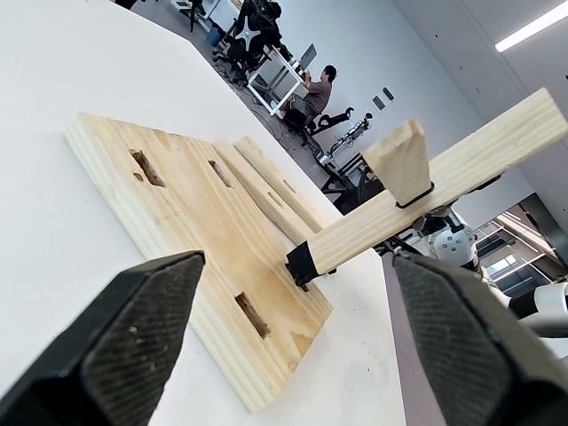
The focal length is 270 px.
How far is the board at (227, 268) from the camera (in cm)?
21.5
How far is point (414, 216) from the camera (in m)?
0.23
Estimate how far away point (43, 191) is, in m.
0.16
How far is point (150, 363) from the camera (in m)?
0.07
